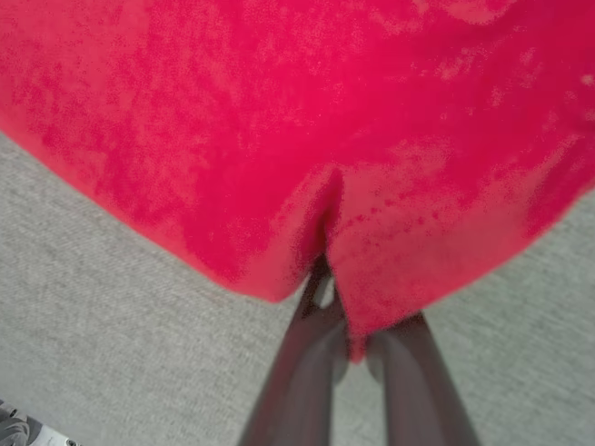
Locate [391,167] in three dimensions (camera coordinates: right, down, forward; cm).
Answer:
(2.0, -1.2, 9.2)

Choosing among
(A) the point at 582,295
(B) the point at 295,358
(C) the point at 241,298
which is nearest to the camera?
(B) the point at 295,358

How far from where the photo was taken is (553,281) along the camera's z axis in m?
0.10

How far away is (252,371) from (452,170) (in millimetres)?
83

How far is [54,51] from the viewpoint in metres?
0.11

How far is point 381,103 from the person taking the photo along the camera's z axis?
9.3cm

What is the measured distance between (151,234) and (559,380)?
0.372ft

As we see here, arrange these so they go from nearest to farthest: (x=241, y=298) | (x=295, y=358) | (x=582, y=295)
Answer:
(x=295, y=358) < (x=582, y=295) < (x=241, y=298)

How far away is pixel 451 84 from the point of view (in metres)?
0.09

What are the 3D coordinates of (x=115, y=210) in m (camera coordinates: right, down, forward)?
(-0.046, -0.003, 0.119)

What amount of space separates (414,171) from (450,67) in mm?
22

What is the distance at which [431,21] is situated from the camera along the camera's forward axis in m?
0.09

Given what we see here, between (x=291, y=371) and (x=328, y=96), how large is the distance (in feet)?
0.19

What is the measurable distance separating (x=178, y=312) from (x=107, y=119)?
0.06 meters

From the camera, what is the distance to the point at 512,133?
0.285 ft

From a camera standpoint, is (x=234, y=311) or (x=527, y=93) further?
(x=234, y=311)

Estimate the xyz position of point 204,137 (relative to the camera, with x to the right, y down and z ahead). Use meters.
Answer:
(-0.021, -0.020, 0.106)

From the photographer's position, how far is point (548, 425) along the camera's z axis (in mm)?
116

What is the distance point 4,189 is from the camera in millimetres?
135

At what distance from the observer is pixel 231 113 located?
4.05 inches

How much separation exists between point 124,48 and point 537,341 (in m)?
0.12

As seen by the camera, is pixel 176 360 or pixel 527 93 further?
pixel 176 360
